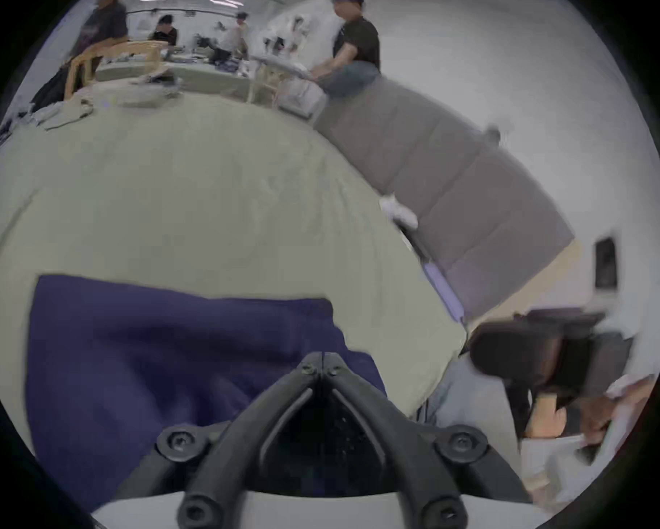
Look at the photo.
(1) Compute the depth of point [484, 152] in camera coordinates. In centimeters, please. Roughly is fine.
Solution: Roughly 39 cm.
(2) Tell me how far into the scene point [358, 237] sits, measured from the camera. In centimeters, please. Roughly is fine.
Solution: 42 cm from the camera.
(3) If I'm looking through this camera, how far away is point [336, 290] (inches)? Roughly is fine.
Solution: 11 in, roughly.
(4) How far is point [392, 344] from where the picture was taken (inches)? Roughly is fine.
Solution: I'd say 11 in.
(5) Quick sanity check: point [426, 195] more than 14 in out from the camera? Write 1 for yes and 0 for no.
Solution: 1
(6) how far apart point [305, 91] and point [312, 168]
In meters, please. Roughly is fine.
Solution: I get 3.38 m.
